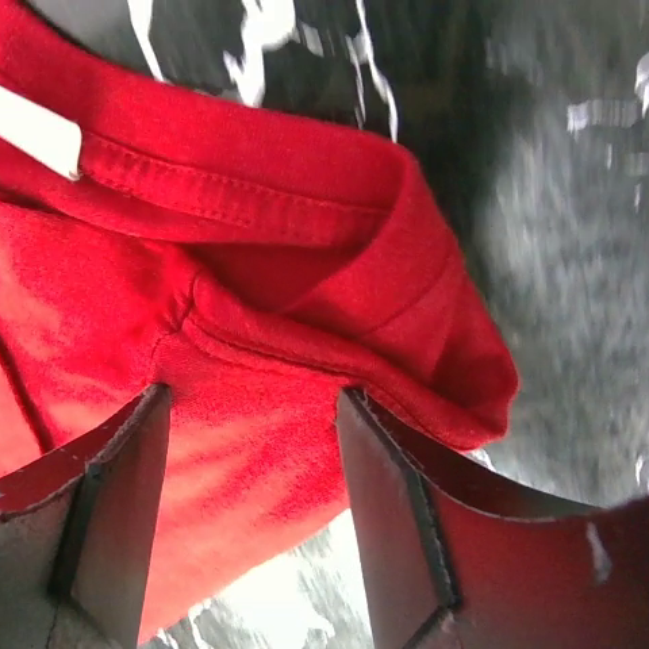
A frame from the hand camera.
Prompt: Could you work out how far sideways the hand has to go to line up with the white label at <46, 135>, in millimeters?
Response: The horizontal offset in the image from the tool tip to the white label at <46, 135> is 48mm to the left.

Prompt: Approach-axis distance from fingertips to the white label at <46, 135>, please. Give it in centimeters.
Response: The axial distance from the jaws to the white label at <46, 135> is 3.4cm.

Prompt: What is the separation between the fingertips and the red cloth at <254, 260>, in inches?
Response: The red cloth at <254, 260> sits 1.6in from the gripper's fingertips.

